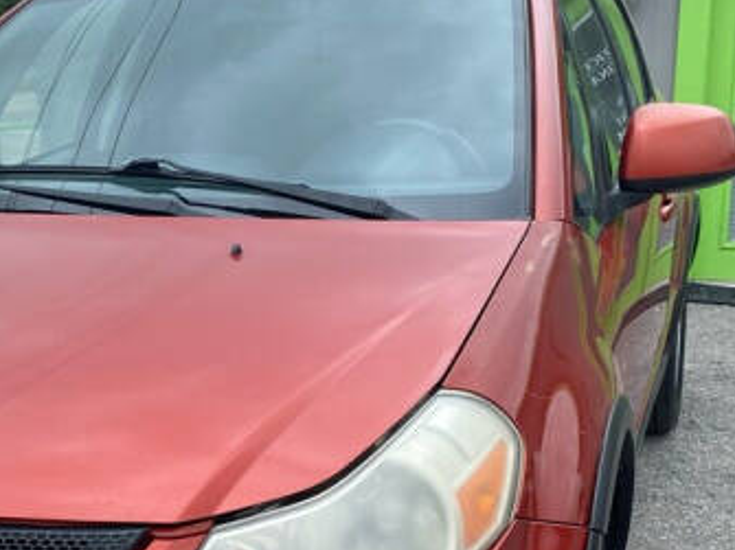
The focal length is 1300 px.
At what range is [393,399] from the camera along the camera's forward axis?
1822mm

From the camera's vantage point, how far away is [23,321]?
80.8 inches

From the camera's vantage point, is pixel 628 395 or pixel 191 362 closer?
pixel 191 362

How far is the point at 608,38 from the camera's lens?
389cm

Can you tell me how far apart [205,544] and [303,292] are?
603mm

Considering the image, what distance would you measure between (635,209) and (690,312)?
14.5 ft

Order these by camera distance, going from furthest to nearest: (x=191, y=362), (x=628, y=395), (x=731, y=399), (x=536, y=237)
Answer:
(x=731, y=399), (x=628, y=395), (x=536, y=237), (x=191, y=362)

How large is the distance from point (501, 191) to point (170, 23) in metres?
0.99

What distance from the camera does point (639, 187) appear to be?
2.85 metres

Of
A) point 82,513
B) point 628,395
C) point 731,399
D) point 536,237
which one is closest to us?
point 82,513

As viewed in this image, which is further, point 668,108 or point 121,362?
point 668,108

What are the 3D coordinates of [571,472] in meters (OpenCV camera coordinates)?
(0.31, 0.30, 2.03)

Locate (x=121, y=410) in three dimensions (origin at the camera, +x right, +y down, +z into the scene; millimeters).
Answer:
(-341, 188, 1784)

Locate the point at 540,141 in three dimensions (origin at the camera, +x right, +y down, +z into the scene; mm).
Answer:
(322, -249, 2589)

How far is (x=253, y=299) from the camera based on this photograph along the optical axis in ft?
6.91

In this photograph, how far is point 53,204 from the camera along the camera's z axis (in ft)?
8.44

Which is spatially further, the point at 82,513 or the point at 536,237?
the point at 536,237

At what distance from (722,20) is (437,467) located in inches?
266

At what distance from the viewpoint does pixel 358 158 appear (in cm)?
263

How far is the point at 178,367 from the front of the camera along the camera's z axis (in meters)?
1.90

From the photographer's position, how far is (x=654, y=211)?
362 cm

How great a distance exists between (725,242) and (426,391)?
6704 mm

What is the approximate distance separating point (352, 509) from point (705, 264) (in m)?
6.92
